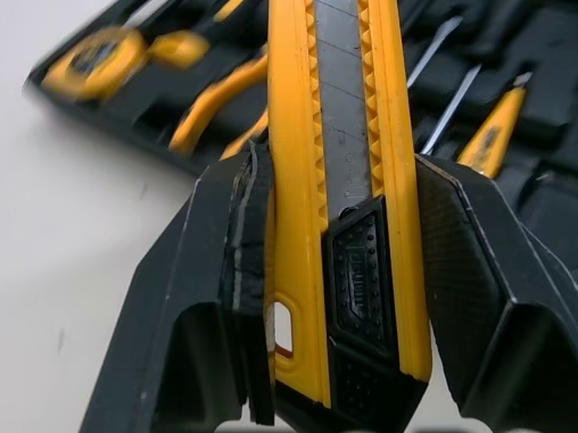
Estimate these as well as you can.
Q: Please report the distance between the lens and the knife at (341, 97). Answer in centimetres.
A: approximately 9.0 centimetres
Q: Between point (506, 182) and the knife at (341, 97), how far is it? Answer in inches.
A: approximately 5.7 inches
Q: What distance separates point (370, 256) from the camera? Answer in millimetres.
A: approximately 80 millimetres
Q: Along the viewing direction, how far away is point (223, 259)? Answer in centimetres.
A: approximately 6.0 centimetres
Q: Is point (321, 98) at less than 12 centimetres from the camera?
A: yes
